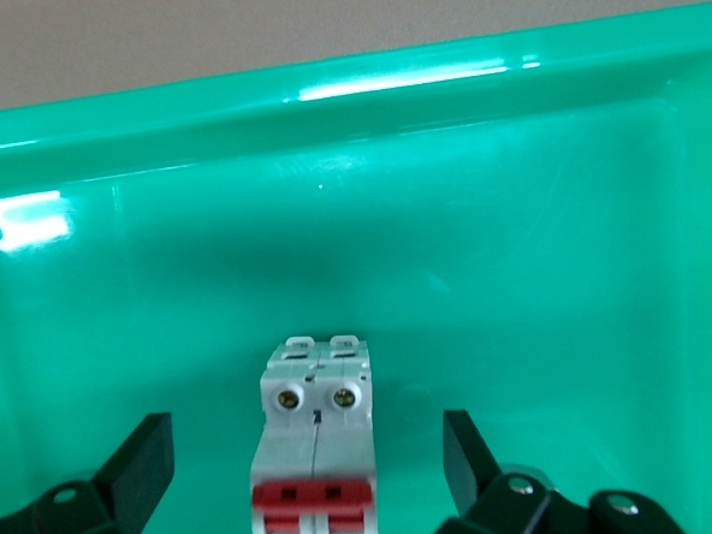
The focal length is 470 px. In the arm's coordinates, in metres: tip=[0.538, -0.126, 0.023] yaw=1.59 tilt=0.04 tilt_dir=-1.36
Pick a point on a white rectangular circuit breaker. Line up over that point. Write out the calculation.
White rectangular circuit breaker: pixel (315, 443)
Spot straight below the gripper: (307, 420)
Error right in the picture ≈ 0.004 m
Error up in the picture ≈ 0.004 m
Picture right, in the arm's axes = (cos(yaw), sin(yaw)) = (cos(1.59), sin(1.59)) = (-0.019, 1.000)
Picture up, in the arm's axes = (-sin(yaw), cos(yaw)) = (-1.000, -0.019)
Move = error right × picture right + error up × picture up = 0.004 × (-0.019, 1.000) + 0.004 × (-1.000, -0.019) = (-0.004, 0.004) m
New position = tip + move = (0.538, -0.126) + (-0.004, 0.004) = (0.534, -0.122) m
Length of the move = √((-0.004)² + 0.004²) = 0.006 m
Lined up before moving (within 0.02 m)? 0.006 < 0.02, so yes
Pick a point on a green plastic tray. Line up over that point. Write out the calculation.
Green plastic tray: pixel (312, 118)
Spot straight below the gripper: (307, 420)
Error right in the picture ≈ 0.002 m
Error up in the picture ≈ 0.106 m
Picture right, in the arm's axes = (cos(yaw), sin(yaw)) = (cos(1.59), sin(1.59)) = (-0.019, 1.000)
Picture up, in the arm's axes = (-sin(yaw), cos(yaw)) = (-1.000, -0.019)
Move = error right × picture right + error up × picture up = 0.002 × (-0.019, 1.000) + 0.106 × (-1.000, -0.019) = (-0.106, 0.000) m
New position = tip + move = (0.538, -0.126) + (-0.106, 0.000) = (0.432, -0.126) m
Length of the move = √((-0.106)² + 0.000²) = 0.106 m
Lined up before moving (within 0.02 m)? 0.106 ≥ 0.02, so no
